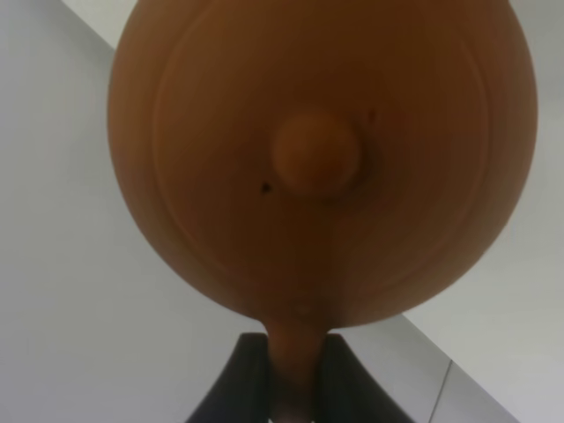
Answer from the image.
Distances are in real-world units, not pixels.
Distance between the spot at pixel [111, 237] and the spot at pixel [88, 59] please ~7.5 cm
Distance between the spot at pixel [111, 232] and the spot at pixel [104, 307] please ~3.3 cm
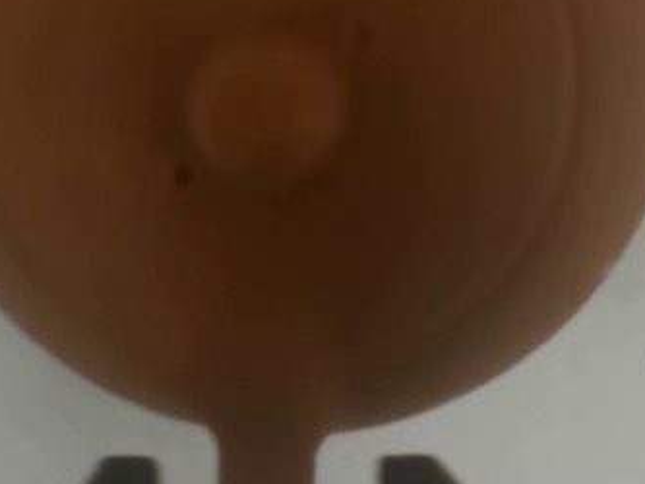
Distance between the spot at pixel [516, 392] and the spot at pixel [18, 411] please ~7.1 cm
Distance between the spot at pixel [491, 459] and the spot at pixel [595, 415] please ~1.6 cm
